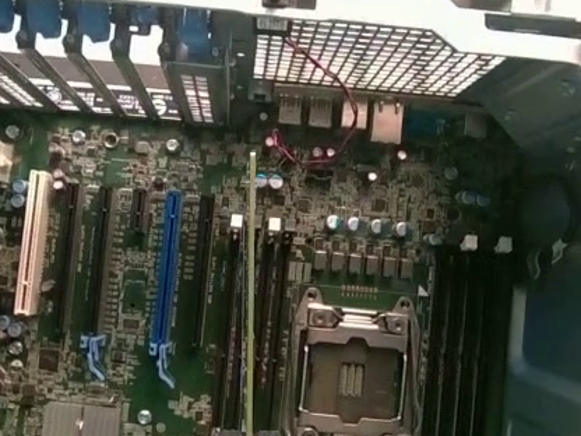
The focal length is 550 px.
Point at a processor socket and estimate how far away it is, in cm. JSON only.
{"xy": [352, 379], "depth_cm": 32.6}
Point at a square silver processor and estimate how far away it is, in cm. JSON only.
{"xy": [78, 435], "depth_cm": 32.2}
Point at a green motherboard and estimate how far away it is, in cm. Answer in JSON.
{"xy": [116, 397], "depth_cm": 32.9}
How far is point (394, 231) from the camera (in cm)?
32.7
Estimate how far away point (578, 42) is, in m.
0.201
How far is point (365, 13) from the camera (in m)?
0.187
